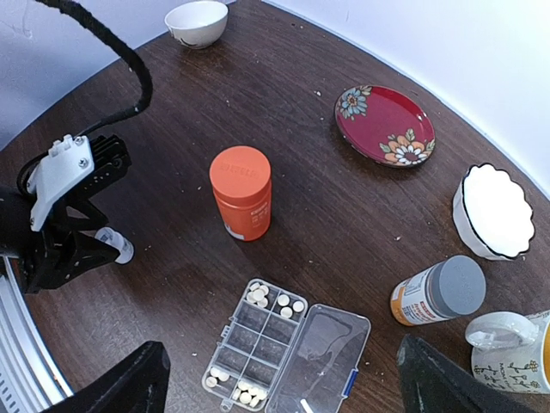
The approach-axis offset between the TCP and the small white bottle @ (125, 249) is 18.2 cm.
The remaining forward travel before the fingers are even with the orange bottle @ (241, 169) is 17.0 cm.
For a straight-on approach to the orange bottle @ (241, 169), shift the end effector 3.3 cm left and 1.7 cm up.
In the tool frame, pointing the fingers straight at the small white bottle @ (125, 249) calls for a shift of 17.3 cm left and 7.4 cm down.
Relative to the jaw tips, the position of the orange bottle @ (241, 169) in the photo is higher.
